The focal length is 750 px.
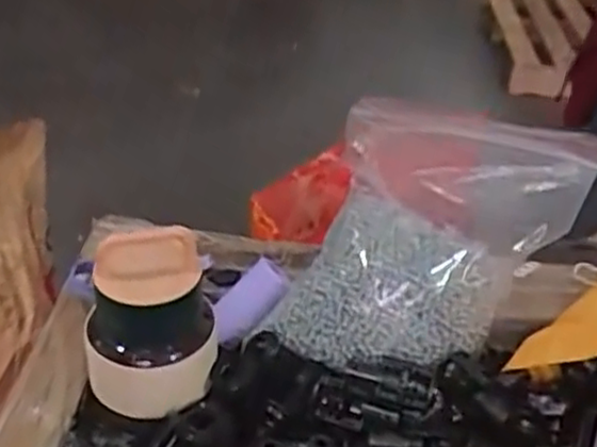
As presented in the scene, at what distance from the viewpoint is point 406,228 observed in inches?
18.69

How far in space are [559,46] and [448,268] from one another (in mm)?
2516

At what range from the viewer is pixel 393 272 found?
1.474ft

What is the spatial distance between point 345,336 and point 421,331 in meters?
0.045

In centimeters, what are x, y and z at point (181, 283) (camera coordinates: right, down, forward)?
(-6.5, 3.3, 41.5)

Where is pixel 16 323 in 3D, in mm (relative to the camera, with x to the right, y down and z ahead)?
(-345, 122, 914)

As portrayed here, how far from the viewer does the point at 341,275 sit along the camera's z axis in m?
0.460

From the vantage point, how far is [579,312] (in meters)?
0.443

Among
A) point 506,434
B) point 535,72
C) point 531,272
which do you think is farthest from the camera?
point 535,72

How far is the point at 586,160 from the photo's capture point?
1.575ft

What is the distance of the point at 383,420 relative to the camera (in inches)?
17.02

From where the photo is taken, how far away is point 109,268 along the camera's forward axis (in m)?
0.413

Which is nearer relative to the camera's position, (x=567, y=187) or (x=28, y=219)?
(x=567, y=187)

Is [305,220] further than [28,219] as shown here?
No

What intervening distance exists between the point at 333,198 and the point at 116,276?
1.560 ft

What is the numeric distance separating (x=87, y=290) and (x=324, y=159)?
1.236 ft

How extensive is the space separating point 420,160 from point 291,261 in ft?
0.414

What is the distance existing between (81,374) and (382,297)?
193mm

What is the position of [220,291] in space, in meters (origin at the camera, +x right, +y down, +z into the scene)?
(-0.056, 0.049, 0.540)

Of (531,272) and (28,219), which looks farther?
(28,219)

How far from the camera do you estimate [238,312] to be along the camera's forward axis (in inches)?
20.92

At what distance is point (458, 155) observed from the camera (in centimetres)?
49.4

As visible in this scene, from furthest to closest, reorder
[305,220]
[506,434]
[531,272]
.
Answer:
[305,220] → [531,272] → [506,434]
